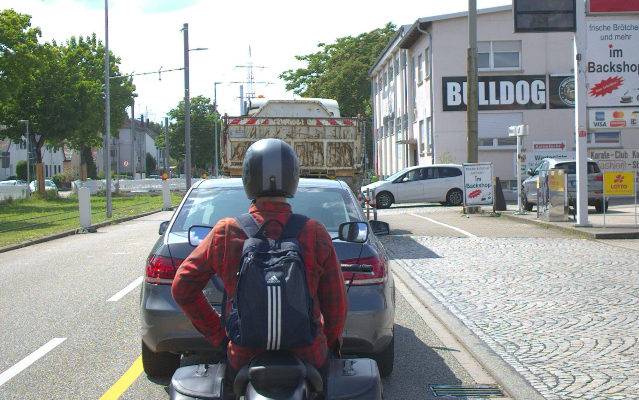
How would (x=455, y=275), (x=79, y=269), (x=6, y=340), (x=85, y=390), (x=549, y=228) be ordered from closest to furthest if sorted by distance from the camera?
(x=85, y=390) < (x=6, y=340) < (x=455, y=275) < (x=79, y=269) < (x=549, y=228)

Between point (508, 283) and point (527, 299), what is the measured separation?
162 centimetres

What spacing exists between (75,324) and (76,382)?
10.7 ft

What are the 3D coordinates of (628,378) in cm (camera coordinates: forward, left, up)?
(863, -220, -126)

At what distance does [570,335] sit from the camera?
1080 centimetres

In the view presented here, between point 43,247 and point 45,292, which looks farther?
point 43,247

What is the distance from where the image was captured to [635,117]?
25453mm

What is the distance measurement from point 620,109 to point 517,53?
24.6 m

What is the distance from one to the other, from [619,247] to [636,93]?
5590 mm

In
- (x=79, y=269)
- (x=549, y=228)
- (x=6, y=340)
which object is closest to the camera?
(x=6, y=340)

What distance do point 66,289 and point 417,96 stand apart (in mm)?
48557

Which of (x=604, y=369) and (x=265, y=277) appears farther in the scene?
(x=604, y=369)

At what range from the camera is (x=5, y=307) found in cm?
1383

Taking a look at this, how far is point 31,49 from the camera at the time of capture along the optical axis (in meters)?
57.3

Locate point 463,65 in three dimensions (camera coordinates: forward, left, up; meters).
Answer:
(49.48, -5.87, 5.47)

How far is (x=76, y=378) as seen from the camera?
29.5 ft

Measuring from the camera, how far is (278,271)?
4693mm

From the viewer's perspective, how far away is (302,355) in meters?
4.63

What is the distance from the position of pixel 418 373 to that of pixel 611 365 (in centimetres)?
148

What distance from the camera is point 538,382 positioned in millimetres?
8615

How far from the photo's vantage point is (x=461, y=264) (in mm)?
18865

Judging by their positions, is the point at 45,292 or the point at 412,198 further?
the point at 412,198

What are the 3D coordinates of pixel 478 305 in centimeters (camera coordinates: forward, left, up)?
(1338, -176, -116)
